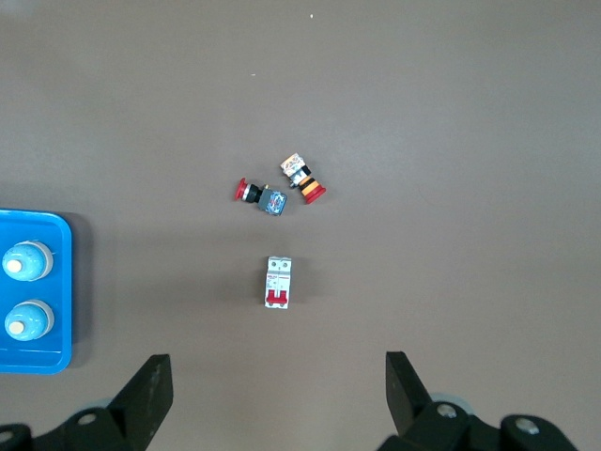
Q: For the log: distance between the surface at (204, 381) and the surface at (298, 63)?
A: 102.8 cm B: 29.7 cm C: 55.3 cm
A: C
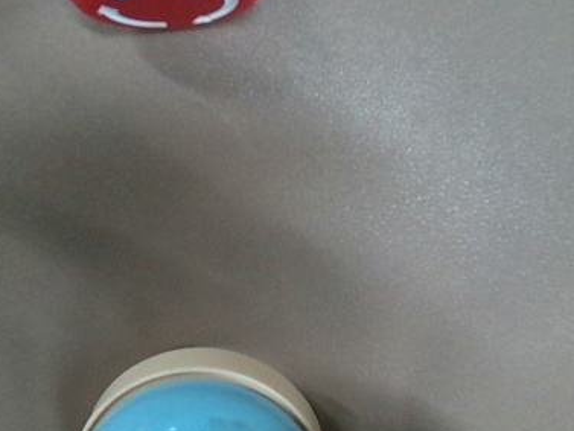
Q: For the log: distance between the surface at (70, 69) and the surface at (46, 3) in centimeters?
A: 1.5 cm
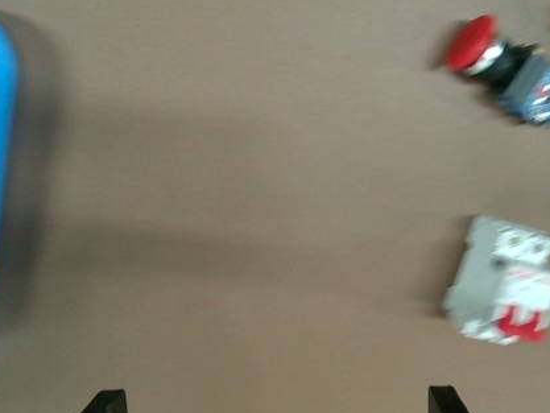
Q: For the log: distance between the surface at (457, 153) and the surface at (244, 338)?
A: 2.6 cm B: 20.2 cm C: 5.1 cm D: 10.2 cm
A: B
